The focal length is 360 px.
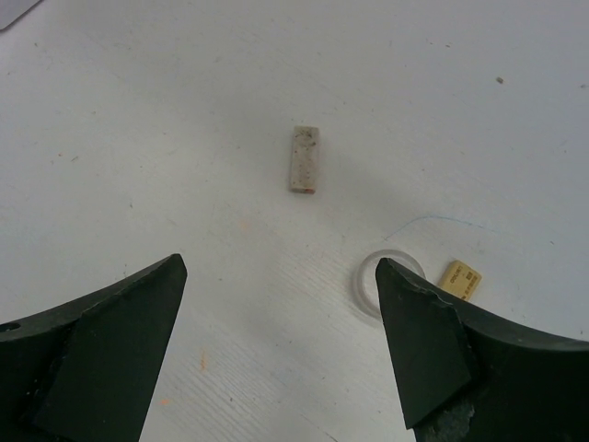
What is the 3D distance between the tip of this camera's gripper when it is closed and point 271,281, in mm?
132

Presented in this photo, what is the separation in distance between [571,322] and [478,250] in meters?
0.084

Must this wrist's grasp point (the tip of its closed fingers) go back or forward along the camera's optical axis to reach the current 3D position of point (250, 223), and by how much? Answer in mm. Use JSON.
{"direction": "forward", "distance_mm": 140}

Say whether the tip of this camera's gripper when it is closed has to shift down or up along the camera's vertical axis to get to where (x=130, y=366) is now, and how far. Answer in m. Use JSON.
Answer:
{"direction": "down", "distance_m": 0.023}

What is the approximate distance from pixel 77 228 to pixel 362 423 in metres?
0.265

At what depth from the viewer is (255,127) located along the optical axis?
30.9 cm

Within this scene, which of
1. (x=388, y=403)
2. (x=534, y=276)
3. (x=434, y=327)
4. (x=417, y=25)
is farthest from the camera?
(x=417, y=25)

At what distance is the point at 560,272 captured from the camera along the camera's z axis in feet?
0.912

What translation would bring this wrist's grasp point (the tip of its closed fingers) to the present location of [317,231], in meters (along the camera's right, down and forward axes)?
(0.024, -0.012, 0.138)

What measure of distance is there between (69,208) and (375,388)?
10.99 inches

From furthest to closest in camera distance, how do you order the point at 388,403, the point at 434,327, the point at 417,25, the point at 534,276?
the point at 417,25
the point at 534,276
the point at 388,403
the point at 434,327

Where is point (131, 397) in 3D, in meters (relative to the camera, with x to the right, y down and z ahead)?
(-0.047, 0.049, 0.102)

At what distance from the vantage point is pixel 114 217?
0.956 ft

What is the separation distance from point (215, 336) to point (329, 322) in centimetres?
8.6

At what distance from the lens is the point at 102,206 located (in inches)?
11.56

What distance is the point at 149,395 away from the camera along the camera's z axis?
11.6 cm

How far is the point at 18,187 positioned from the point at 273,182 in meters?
0.214

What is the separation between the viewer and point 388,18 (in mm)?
335

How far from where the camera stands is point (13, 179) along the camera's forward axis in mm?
300

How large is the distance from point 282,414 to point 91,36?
1.210ft

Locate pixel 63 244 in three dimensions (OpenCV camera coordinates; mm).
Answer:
(-186, 14, 286)

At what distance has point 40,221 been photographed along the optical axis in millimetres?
291

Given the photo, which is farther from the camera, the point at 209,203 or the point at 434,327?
the point at 209,203

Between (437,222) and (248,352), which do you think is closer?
(248,352)

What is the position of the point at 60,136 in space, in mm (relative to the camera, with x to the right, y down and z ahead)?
(-203, -78, 309)

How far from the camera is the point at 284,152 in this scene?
30.3 centimetres
